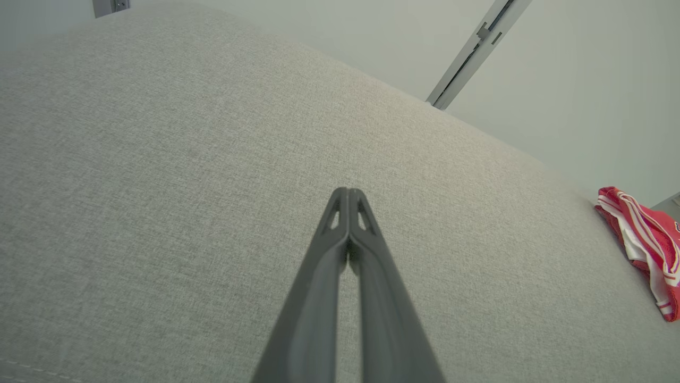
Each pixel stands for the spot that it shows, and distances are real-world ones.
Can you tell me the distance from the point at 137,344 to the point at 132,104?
185mm

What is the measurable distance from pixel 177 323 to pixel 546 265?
0.359m

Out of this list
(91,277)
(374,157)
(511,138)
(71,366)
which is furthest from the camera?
(511,138)

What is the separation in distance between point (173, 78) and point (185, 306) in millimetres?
214

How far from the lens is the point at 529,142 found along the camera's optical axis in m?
0.897

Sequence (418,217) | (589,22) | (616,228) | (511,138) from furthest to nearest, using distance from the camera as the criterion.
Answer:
(511,138) → (589,22) → (616,228) → (418,217)

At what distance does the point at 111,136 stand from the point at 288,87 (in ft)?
0.597

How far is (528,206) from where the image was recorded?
0.349 metres

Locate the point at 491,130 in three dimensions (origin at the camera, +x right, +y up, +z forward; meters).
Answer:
(0.524, 0.178, 0.882)

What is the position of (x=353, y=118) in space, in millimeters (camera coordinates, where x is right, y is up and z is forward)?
(18, 78, 319)

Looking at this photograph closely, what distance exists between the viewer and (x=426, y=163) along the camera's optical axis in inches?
12.46

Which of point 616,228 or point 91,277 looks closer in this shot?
point 91,277

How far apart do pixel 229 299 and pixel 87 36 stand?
0.316 meters

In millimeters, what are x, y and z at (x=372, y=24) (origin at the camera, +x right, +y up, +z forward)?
(93, 441, 718)

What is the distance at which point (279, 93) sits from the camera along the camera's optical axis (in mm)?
297

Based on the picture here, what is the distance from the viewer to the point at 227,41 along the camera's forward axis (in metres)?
0.336

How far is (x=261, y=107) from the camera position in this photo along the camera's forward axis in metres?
0.268

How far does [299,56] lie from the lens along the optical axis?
38.5cm

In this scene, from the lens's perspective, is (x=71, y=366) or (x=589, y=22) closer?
(x=71, y=366)

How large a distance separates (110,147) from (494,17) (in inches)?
34.03

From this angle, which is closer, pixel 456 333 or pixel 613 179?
pixel 456 333

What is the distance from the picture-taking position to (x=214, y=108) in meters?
0.244

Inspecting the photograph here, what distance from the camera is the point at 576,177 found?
3.139 ft
